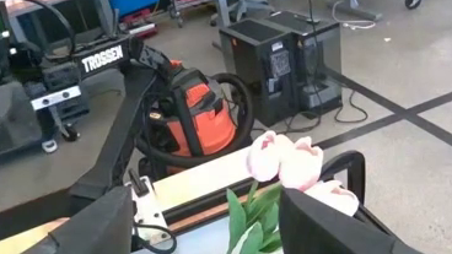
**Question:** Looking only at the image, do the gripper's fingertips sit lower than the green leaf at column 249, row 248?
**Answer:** No.

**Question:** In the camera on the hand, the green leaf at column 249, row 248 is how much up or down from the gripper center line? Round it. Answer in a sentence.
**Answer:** I'd say 7 inches down.

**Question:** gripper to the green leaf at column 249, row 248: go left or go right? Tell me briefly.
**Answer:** Right, as far as I can tell.

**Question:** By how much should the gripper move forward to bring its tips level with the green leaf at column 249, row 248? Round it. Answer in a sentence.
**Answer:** The green leaf at column 249, row 248 is 8 inches ahead.

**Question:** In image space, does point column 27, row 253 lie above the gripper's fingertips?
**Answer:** No.

